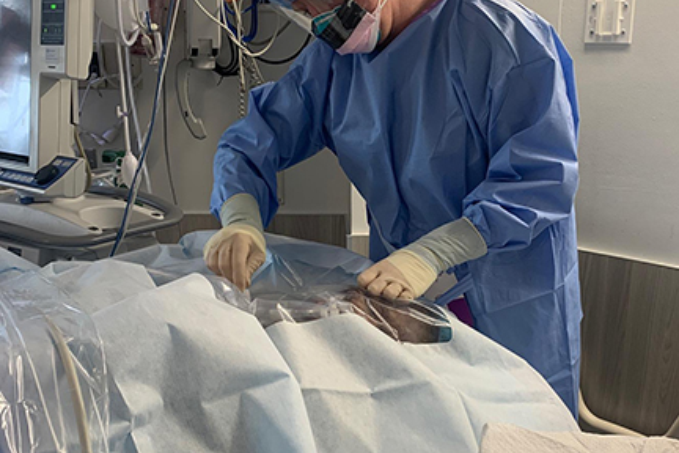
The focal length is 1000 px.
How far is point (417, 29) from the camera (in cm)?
176.5
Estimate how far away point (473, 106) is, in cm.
171.9
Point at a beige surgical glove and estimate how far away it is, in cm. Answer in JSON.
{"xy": [423, 261], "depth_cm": 158.0}
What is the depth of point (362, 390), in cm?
120.3
